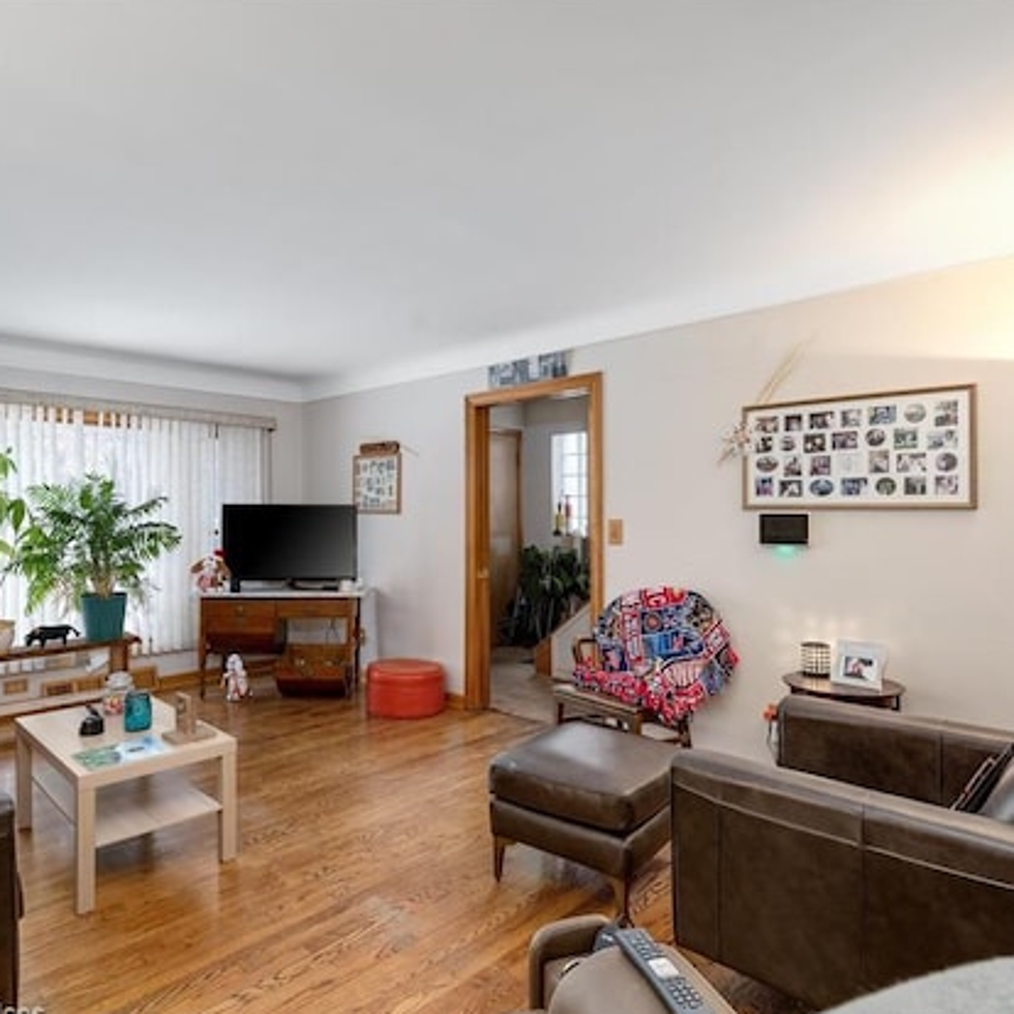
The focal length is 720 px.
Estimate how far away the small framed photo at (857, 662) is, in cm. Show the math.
Opposite edges: (832, 664), (884, 664)
Actual size ≈ 21.5 cm
Size in the image = 884 − 832 = 52 px
Distance = focal length × actual size / size in the image = 720 × 21.5 / 52 = 297.7 cm
